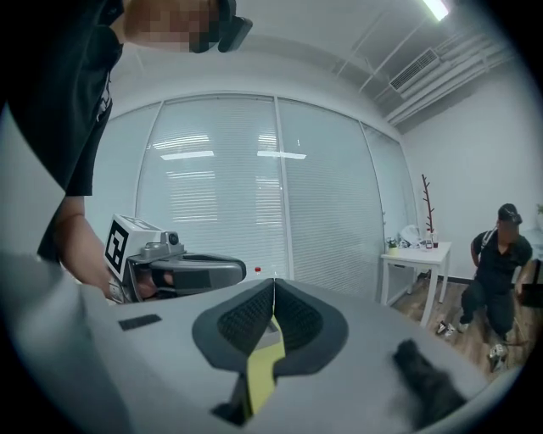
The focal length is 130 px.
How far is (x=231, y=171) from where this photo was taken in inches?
34.08

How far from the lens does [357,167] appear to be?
1.143 m

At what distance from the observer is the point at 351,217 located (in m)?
1.060

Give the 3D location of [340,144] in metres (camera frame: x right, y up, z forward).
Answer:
(0.687, 0.749, 1.122)

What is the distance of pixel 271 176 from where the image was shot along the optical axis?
0.925m

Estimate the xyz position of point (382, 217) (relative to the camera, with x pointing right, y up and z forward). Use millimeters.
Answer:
(1207, -1, 1173)

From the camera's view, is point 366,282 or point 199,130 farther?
point 366,282

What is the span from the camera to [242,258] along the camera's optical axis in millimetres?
836

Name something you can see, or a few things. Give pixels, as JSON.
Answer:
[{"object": "white side table", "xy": [411, 258]}, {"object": "seated person", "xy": [496, 280]}]

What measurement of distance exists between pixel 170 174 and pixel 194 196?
0.905ft

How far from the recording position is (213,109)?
0.869 m

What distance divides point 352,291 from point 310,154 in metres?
1.327

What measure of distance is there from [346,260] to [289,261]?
550 mm

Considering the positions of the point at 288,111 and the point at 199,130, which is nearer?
the point at 199,130

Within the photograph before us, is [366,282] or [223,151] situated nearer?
[223,151]

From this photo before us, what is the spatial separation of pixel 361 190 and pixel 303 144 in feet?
2.373

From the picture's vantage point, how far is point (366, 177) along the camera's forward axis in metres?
1.164

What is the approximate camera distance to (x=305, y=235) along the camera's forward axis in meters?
0.939
